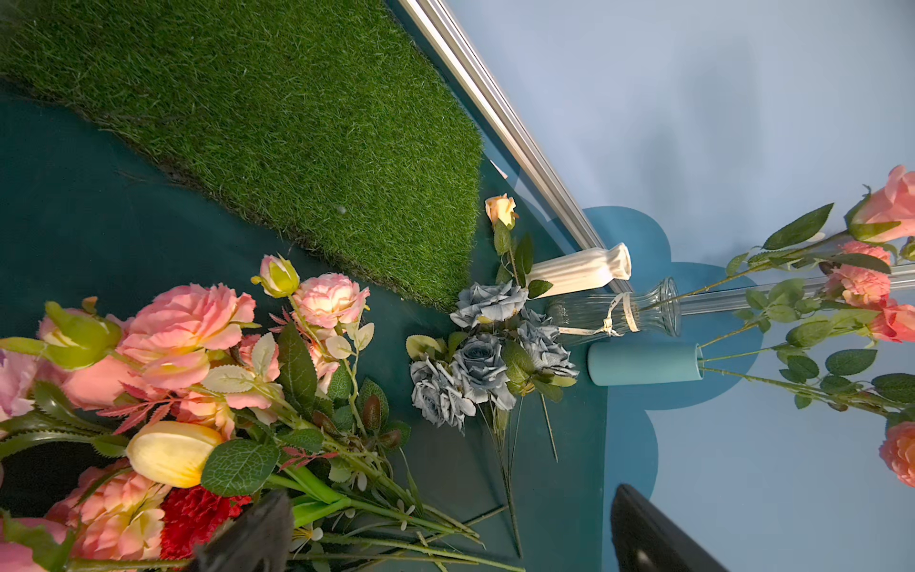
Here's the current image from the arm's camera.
The approach-axis offset between the TCP and the red carnation at column 198, row 511 is 0.061m.
The approach-axis offset between the TCP and the yellow tulip at column 169, row 449 is 0.064m.
The approach-axis offset between the TCP and the pink carnation at column 329, row 299 is 0.174m.
The approach-axis offset between the TCP and the large leaf at column 239, row 465 is 0.071m.
The left/right displacement of the red carnation at column 198, row 511 relative to the tool tip is 0.157m to the left.
On the wrist cam picture, the red carnation at column 198, row 511 is away from where the fingers aim, vertically, by 0.106m down.
I need to move sideways to line up with the pink carnation at column 329, row 299, and the move is 0.100m to the left.
